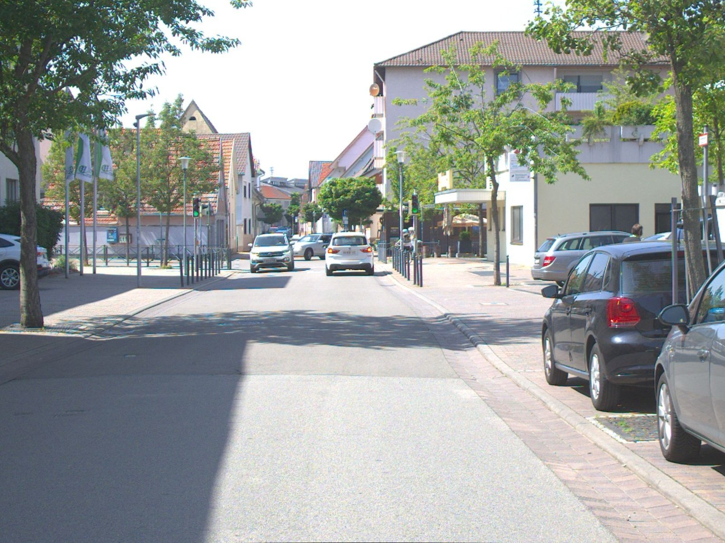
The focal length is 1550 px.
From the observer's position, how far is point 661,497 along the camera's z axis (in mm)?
9648

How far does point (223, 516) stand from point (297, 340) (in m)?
13.2

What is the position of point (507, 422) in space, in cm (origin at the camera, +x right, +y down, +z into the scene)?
(124, 128, 1328)

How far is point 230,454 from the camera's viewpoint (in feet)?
37.6

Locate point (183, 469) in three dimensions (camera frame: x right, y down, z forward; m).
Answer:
(-1.24, 1.36, 10.74)

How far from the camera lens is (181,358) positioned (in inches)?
777

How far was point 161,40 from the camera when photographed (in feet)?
84.1

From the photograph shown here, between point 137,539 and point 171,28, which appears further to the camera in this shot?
point 171,28

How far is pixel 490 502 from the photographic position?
9.46m

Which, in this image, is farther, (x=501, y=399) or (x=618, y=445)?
(x=501, y=399)

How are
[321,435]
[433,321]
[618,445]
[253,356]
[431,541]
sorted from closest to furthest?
[431,541] < [618,445] < [321,435] < [253,356] < [433,321]

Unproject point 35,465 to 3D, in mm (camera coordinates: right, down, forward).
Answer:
(-2389, 1412, 11338)

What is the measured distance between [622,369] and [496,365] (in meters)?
5.91

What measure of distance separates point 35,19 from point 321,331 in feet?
21.1

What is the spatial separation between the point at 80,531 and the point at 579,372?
311 inches

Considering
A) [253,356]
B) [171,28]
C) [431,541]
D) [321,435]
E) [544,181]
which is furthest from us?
[544,181]

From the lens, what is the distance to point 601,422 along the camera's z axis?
12896mm

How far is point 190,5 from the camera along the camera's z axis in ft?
86.0

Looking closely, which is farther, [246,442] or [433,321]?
[433,321]

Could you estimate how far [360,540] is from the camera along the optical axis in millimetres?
8353

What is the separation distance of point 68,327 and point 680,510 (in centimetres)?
1767

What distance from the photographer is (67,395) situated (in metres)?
16.1

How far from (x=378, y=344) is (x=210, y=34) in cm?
822
